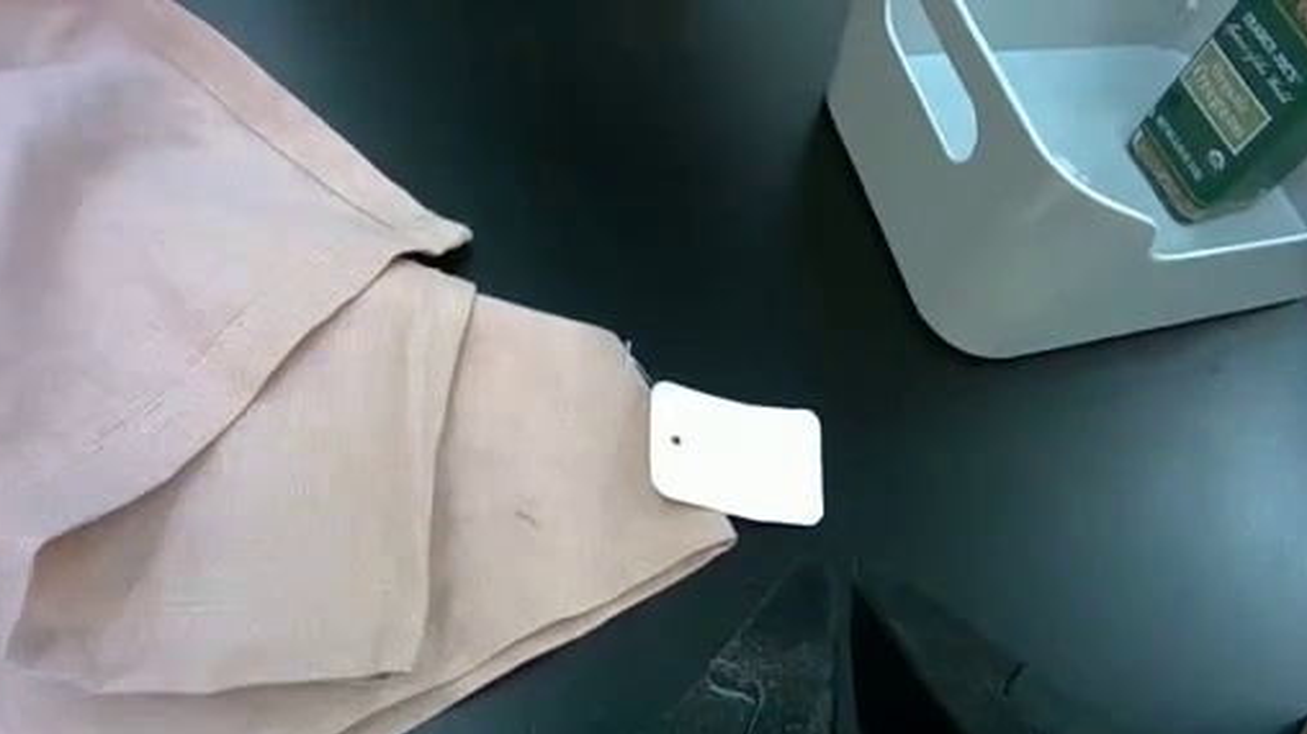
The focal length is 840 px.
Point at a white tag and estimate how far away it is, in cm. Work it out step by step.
Location: (734, 457)
Edges: (650, 439), (821, 473)
Span in pixels = sqrt((821 - 650)**2 + (473 - 439)**2) = 174 px
Real span ~ 4.8 cm
Distance = focal length * real span / span in pixels = 840 * 4.8 / 174 = 23.2 cm
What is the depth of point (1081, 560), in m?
0.24
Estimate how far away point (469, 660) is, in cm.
18.6
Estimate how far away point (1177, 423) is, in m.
0.27
